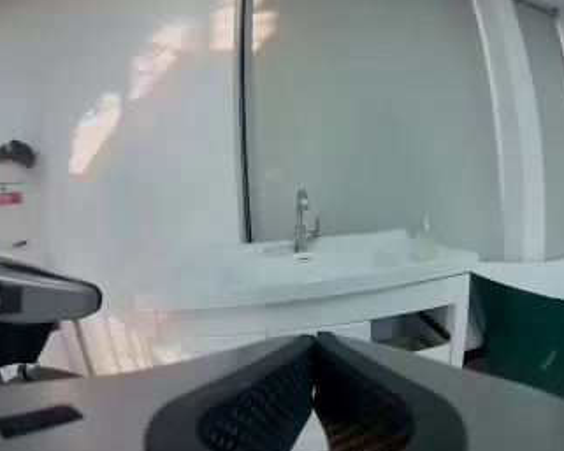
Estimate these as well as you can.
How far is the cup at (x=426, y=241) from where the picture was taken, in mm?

769 millimetres

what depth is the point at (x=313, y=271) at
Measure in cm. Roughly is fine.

106 centimetres

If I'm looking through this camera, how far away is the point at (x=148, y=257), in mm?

1163 millimetres

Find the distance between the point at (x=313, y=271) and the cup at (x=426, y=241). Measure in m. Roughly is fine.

0.46 metres

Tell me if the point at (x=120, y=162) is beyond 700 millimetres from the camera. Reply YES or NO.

YES

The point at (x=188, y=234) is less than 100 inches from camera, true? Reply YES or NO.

YES

